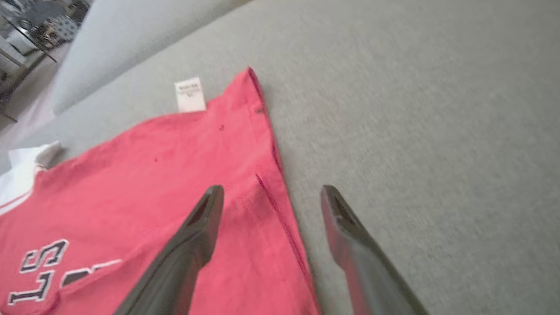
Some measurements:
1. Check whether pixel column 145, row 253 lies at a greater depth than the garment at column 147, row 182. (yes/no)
no
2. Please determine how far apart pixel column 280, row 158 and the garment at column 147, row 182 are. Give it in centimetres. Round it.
13 cm
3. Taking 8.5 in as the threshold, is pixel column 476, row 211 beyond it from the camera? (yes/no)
no
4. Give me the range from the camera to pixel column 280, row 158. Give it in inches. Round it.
8 in
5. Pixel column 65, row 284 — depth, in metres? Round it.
0.20 m
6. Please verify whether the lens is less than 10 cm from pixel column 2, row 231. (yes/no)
no
